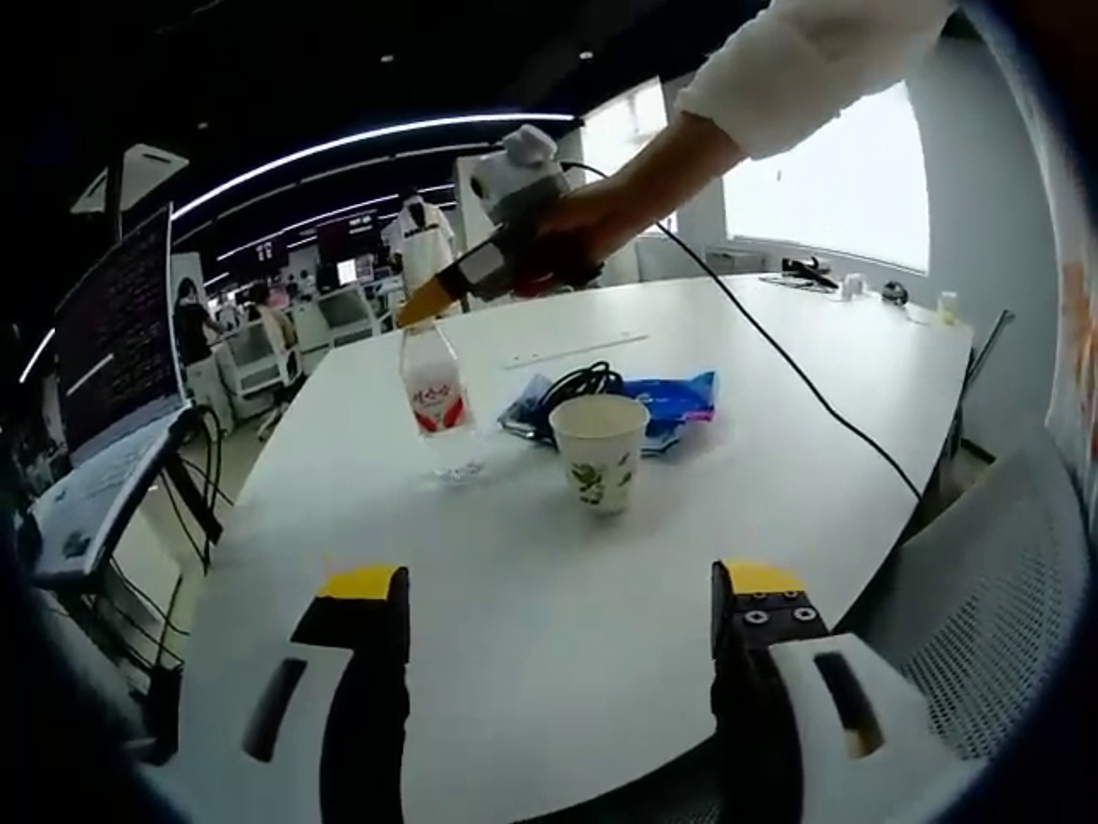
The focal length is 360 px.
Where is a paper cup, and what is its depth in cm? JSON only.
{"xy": [592, 472], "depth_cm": 26.1}
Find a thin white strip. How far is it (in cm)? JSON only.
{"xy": [532, 115], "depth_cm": 347.9}
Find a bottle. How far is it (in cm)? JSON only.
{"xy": [433, 385], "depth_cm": 28.6}
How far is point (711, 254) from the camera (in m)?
2.351
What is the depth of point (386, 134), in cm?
318.9
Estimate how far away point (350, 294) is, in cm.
223.3
